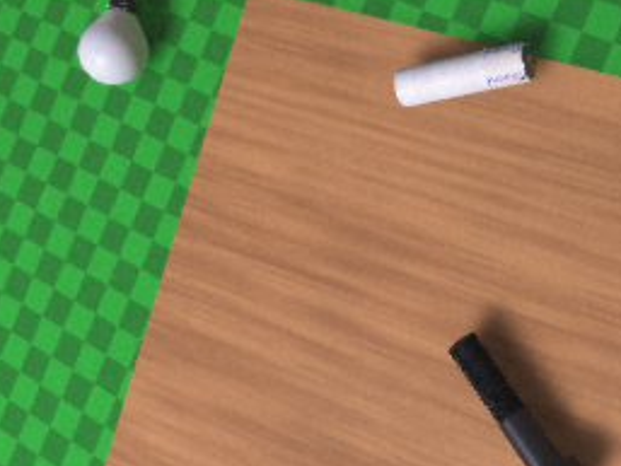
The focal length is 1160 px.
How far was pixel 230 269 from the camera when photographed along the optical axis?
465 mm

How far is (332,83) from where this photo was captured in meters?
0.447

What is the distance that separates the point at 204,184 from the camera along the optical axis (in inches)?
18.69

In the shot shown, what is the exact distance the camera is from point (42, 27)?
52.7 centimetres

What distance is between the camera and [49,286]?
512 millimetres

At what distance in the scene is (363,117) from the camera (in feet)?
1.440

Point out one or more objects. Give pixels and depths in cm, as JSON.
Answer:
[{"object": "bulb", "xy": [117, 39], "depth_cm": 47.4}, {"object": "bolt", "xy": [520, 428], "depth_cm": 38.3}]

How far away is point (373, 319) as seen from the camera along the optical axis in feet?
1.414

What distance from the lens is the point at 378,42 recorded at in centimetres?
43.8
